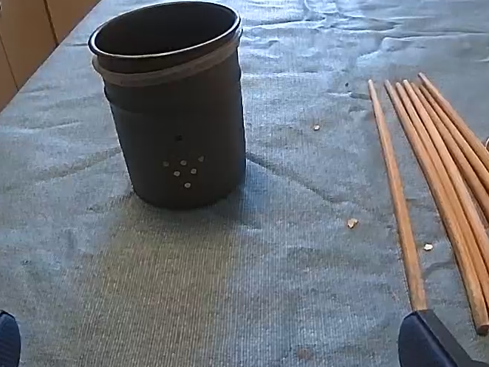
The dark cylindrical utensil holder — how wide is it in reality? Answer in a sentence. The estimated width of the dark cylindrical utensil holder is 72 mm.
The dark cylindrical utensil holder: how long? Answer in a sentence. The longest side of the dark cylindrical utensil holder is approximately 125 mm.
Work out how far the wooden chopstick at (x=454, y=229) is from the camera's viewpoint. Answer in a sentence. The distance between the lens and the wooden chopstick at (x=454, y=229) is 230 mm.
How far off is the dark cylindrical utensil holder from whoever took this picture? Answer in a sentence. The z-distance from the camera to the dark cylindrical utensil holder is 210 mm.
